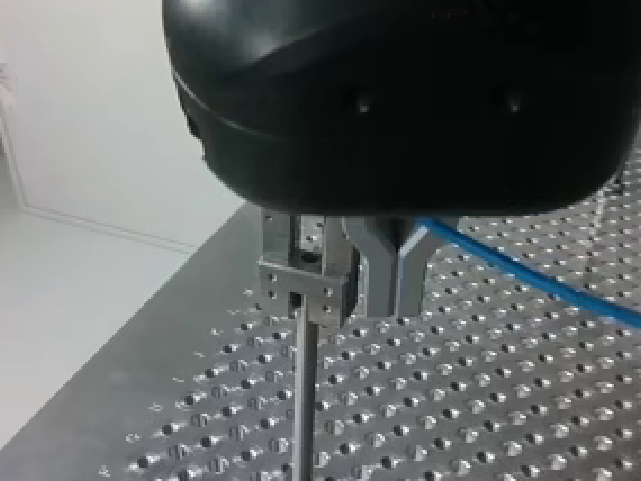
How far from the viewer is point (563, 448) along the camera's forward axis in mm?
317

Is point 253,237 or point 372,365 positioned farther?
point 253,237

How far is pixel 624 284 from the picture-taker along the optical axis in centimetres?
43.2

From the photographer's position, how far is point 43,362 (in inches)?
51.40

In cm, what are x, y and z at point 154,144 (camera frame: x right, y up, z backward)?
(-35.9, 20.6, -149.6)

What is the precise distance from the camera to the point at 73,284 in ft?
4.941

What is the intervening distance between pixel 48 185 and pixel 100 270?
285 millimetres

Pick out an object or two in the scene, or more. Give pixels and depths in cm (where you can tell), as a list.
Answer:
- blue cable [621,315]
- thin post [304,412]: 26.0 cm

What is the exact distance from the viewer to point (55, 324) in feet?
4.573

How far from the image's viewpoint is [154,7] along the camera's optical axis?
4.339ft

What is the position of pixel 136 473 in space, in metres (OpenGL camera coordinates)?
(-0.080, -0.101, -0.297)

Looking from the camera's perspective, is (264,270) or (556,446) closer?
(264,270)

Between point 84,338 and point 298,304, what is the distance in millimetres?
1233

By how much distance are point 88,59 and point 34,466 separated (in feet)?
4.214

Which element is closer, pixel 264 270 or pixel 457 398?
pixel 264 270

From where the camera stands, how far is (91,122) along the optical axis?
1.526 metres

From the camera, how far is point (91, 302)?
4.773 ft

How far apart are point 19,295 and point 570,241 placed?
1.289 m
